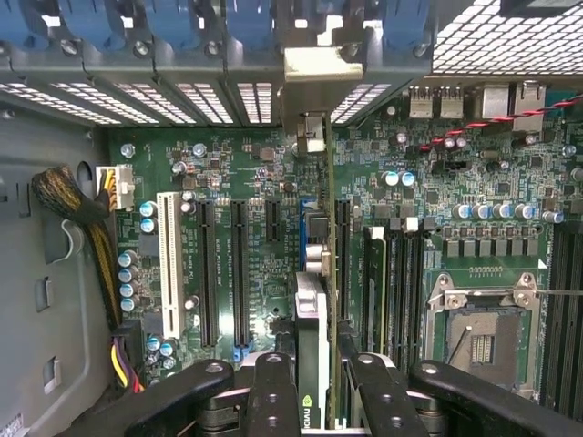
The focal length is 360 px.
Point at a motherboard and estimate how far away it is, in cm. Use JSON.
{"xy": [444, 225], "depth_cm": 22.5}
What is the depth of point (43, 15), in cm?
9.5
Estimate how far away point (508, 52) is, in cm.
15.0
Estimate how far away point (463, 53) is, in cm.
15.0
